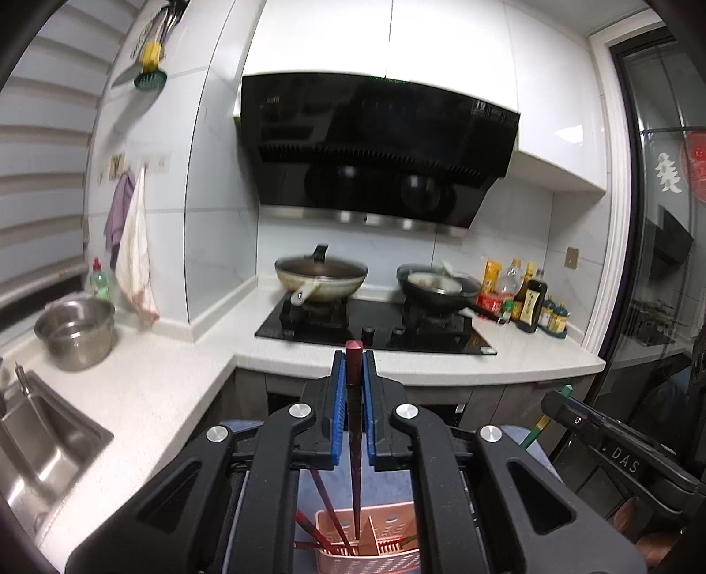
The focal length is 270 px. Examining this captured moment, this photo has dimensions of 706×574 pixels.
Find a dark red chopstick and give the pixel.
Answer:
(354, 440)

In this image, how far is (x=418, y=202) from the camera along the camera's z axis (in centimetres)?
100.9

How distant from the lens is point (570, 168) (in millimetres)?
685

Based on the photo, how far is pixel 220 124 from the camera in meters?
0.624

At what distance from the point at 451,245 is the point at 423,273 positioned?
272 millimetres

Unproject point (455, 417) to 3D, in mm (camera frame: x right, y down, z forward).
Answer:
(315, 406, 735)

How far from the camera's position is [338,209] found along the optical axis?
105.2 centimetres

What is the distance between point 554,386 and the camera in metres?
0.716

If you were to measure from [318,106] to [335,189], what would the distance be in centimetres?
35.4

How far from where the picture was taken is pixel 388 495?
0.361 m

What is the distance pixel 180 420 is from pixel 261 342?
35.9cm

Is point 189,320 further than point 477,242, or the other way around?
point 477,242

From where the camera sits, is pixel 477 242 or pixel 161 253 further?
pixel 477 242

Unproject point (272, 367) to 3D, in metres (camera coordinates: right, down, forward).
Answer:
(-0.209, 0.208, 0.657)

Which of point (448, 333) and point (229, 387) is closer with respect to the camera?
point (229, 387)

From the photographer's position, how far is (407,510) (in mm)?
237

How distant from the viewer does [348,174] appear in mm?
939

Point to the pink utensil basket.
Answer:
[370,557]

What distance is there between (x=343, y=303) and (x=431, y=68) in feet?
2.893
